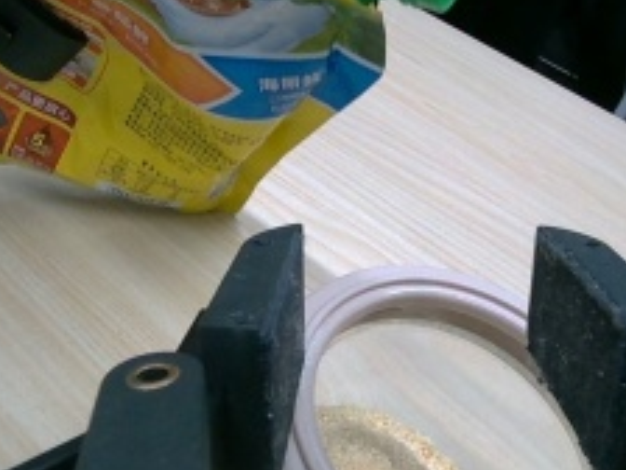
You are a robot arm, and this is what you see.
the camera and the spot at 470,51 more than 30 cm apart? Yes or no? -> Yes.
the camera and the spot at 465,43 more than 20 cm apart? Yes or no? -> Yes.
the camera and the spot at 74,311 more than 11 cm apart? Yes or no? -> Yes.
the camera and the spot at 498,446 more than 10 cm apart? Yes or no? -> Yes.
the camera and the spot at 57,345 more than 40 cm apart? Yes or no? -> No.
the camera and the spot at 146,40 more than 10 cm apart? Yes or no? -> Yes.
